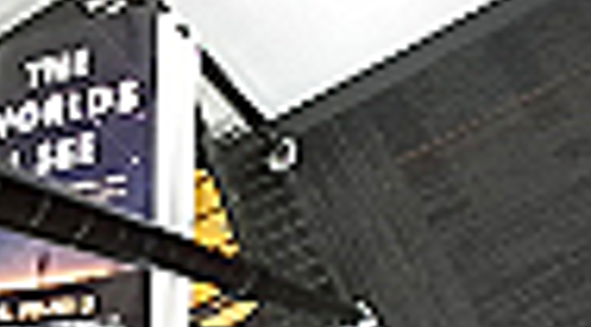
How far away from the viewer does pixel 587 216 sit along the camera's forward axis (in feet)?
2.900

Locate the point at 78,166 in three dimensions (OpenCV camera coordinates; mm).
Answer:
(-155, 3, 401)

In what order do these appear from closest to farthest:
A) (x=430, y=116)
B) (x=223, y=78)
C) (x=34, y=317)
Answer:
1. (x=34, y=317)
2. (x=223, y=78)
3. (x=430, y=116)

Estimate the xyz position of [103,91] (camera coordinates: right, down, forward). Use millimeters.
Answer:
(-141, -53, 416)

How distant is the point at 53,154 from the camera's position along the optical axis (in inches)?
16.18

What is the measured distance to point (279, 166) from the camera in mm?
974

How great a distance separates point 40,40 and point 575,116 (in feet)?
2.785

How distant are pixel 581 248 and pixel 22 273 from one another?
32.22 inches

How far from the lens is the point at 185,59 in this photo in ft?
1.469

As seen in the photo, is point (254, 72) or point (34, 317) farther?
point (254, 72)

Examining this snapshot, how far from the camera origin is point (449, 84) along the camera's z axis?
103.4 cm

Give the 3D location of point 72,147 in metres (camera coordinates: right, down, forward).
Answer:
(-0.162, -0.011, 0.408)

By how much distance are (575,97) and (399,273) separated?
0.439 meters

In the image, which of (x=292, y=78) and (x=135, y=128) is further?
(x=292, y=78)

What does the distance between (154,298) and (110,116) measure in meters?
0.136

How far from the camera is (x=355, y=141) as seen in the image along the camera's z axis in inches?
41.43

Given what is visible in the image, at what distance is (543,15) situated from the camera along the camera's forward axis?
1.024m

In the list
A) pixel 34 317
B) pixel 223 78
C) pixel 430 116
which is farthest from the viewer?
pixel 430 116

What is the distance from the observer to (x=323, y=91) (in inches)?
40.51

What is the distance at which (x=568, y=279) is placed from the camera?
0.861 meters

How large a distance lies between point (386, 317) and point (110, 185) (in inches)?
25.97

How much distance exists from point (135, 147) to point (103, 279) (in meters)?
0.096

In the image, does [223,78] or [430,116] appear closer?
[223,78]
